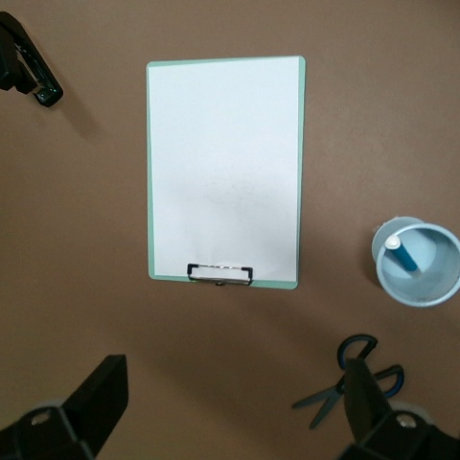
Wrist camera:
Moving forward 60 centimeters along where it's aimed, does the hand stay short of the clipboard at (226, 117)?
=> No.
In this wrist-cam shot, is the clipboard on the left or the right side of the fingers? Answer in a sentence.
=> The side of the gripper that the clipboard is on is the left.
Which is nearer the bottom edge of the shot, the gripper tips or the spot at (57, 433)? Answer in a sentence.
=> The spot at (57, 433) is nearer the bottom of the shot than the gripper tips.
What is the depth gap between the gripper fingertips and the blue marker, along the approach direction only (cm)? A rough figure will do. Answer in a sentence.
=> The remaining forward travel before the fingers are even with the blue marker is 21 centimeters.
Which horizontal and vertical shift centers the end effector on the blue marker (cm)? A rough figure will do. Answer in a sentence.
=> To center the blue marker on the tool axis, the gripper moves 14 centimeters to the right and 2 centimeters up.
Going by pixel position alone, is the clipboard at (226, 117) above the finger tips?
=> Yes.
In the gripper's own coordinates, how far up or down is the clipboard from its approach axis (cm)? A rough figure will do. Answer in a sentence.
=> To line the gripper up with the clipboard in its own frame, it must move 17 centimeters up.
